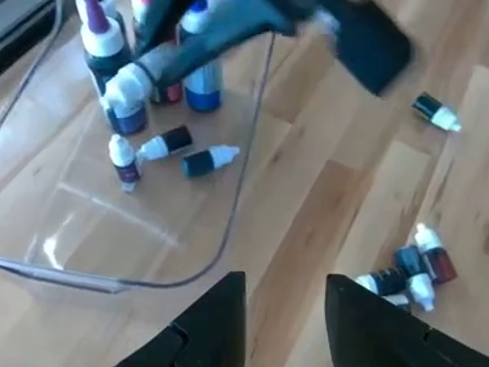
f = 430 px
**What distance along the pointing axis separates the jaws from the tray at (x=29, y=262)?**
194 mm.

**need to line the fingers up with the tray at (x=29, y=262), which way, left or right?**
Left.

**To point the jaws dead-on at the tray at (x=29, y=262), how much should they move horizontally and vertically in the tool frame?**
Left by 181 mm; down by 84 mm.

